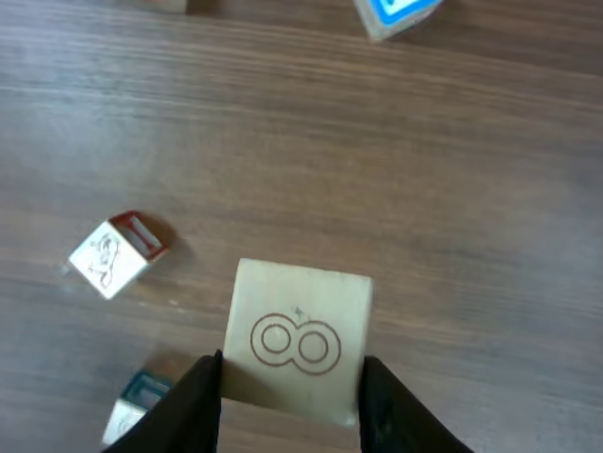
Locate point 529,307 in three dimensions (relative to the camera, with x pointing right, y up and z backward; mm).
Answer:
(127, -45, -229)

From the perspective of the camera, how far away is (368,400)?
8.3cm

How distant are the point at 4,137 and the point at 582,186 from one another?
12.27 inches

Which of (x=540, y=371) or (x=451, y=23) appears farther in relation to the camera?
(x=540, y=371)

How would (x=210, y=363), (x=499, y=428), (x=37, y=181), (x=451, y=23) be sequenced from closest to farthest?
(x=210, y=363) < (x=451, y=23) < (x=37, y=181) < (x=499, y=428)

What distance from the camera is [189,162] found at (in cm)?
21.7

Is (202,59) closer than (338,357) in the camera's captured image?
No

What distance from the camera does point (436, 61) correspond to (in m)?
0.203

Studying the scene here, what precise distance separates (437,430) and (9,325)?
0.892ft

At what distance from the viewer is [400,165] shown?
0.703ft

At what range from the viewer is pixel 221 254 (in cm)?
22.8

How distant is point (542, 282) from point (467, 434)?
0.336 ft

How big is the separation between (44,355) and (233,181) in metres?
0.163

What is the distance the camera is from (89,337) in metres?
0.243

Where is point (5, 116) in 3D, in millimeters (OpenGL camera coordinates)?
(-162, 60, -216)

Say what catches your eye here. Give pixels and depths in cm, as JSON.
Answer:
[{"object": "letter cube", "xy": [297, 330], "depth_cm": 9.2}]

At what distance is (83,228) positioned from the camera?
0.748 feet

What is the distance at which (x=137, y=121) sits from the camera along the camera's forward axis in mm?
214
